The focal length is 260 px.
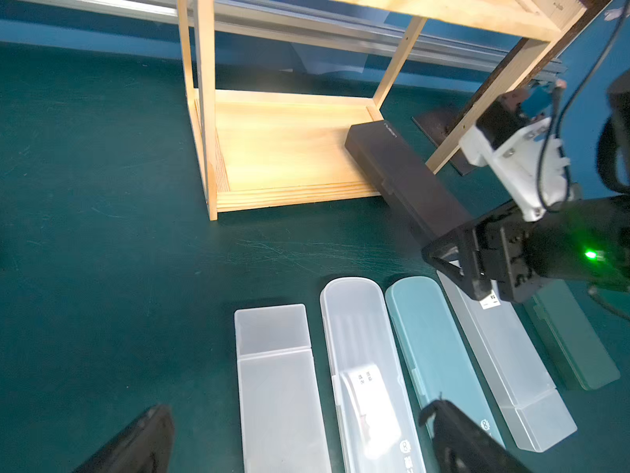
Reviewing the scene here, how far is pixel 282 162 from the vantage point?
33.2 centimetres

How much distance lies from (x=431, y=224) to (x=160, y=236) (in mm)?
295

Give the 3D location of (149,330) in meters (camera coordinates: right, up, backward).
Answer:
(-0.152, -0.081, -0.230)

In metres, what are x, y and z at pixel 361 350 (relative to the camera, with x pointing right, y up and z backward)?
(0.048, -0.112, -0.273)

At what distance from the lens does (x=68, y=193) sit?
0.862 ft

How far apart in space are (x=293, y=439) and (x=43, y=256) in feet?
0.896

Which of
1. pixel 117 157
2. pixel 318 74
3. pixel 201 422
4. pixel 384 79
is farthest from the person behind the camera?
pixel 318 74

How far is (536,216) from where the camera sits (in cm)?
21.3

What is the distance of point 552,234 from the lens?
20.3 cm

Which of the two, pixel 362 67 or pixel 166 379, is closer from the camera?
pixel 166 379

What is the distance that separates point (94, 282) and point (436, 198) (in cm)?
37.0

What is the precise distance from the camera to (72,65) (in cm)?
33.6

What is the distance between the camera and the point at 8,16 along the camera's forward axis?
0.315 metres

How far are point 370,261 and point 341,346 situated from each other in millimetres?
111

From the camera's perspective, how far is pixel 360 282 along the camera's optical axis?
0.308 meters

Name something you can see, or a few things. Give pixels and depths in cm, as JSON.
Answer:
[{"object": "black case", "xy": [400, 172], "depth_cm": 33.5}]

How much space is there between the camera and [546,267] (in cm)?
20.6

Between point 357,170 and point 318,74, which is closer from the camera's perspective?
point 357,170
